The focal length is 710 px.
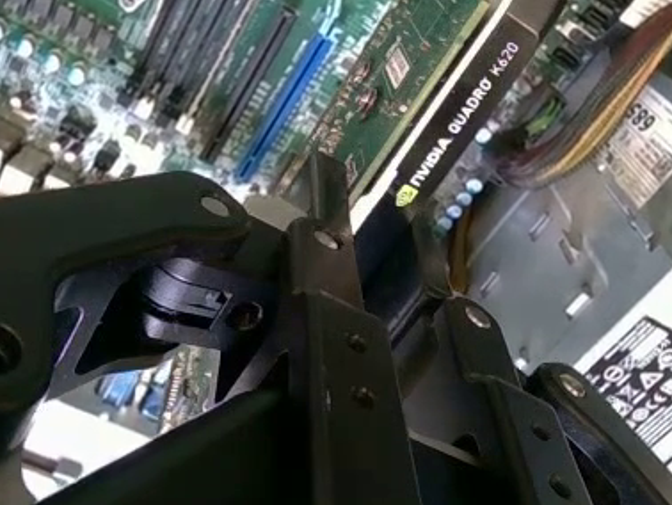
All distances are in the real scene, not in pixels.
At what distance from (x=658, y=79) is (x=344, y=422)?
0.278 meters

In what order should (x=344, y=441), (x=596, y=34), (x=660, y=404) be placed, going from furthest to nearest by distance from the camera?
(x=596, y=34) > (x=660, y=404) > (x=344, y=441)

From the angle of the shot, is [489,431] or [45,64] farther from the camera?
[45,64]

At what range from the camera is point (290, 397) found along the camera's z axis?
3.40 inches

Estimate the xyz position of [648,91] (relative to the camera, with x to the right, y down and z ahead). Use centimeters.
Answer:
(13.5, -7.0, 30.2)

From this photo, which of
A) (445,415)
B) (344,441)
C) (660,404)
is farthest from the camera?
(660,404)

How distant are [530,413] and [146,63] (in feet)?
0.966

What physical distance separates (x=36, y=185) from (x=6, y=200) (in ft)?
0.975

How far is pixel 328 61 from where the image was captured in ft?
1.132

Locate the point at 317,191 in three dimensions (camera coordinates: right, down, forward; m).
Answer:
(-0.004, -0.012, 0.139)

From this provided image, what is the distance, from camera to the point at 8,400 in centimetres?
6.5

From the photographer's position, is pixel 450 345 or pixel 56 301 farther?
pixel 450 345

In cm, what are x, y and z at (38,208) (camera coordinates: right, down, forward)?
(-3.8, -0.6, 9.0)

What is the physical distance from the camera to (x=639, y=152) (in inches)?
11.41

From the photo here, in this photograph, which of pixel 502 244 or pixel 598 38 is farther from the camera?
pixel 502 244

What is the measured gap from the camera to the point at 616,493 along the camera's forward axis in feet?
0.334

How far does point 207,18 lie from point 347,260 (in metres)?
0.249

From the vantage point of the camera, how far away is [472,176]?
1.222ft

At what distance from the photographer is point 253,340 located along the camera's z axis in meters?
0.119

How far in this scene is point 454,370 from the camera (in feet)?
0.364

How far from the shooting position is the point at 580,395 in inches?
4.62

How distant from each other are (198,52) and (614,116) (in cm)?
19.2

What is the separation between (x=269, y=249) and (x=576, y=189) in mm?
229
